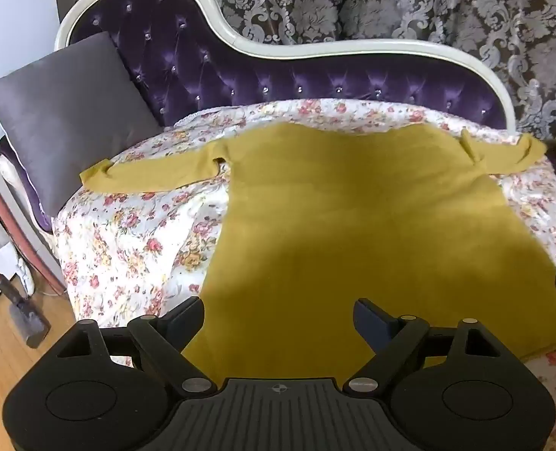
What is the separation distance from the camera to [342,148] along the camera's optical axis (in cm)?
46.3

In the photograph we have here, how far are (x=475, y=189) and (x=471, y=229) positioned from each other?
0.333 feet

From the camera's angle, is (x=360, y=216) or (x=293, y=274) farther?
(x=360, y=216)

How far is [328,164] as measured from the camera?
42.4 cm

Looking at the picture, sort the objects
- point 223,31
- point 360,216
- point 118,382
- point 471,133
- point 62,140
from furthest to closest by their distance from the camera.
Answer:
point 223,31 > point 471,133 > point 62,140 > point 360,216 > point 118,382

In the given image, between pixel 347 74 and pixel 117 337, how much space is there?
70.5cm

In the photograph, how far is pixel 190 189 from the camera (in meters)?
0.417

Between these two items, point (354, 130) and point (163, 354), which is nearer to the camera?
point (163, 354)

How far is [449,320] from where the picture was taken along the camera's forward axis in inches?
8.10

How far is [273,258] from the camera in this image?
0.948 ft

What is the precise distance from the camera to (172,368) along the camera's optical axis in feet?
0.211

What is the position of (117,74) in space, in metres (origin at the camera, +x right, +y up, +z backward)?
(-0.389, 0.373, -0.532)

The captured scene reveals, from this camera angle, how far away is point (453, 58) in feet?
1.675

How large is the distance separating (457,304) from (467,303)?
1.1cm

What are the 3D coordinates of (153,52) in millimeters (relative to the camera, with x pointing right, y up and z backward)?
(-342, 483, -621)

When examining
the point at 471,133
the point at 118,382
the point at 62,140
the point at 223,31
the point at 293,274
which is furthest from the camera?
the point at 223,31

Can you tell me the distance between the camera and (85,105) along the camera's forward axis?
1.539 ft

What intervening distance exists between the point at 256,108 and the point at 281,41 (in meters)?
0.234

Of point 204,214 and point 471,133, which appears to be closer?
point 204,214

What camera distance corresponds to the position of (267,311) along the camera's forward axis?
24.5cm

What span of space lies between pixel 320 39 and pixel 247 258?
2.074 ft

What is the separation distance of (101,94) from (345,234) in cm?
59.9

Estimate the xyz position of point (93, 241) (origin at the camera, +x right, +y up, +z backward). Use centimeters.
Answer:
(-32.8, -2.5, -42.4)
